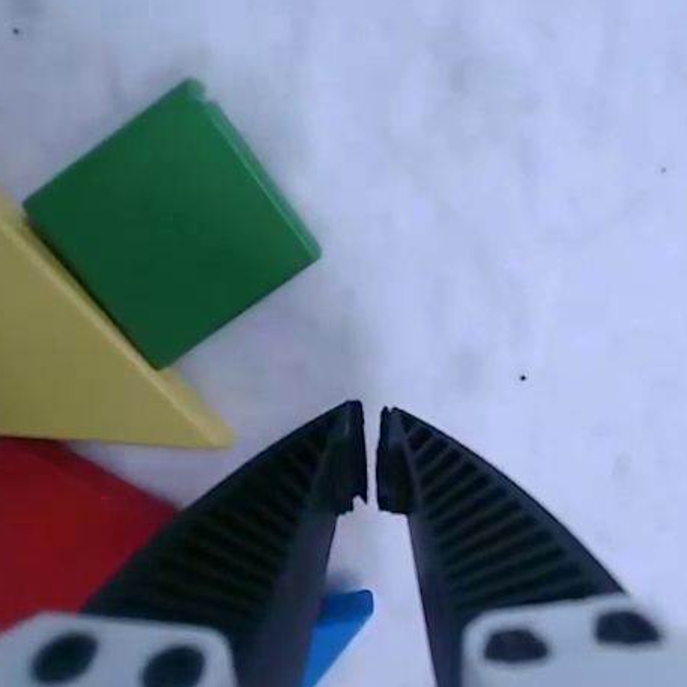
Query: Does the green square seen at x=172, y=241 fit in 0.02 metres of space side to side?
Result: No
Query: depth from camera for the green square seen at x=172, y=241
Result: About 4.5 inches
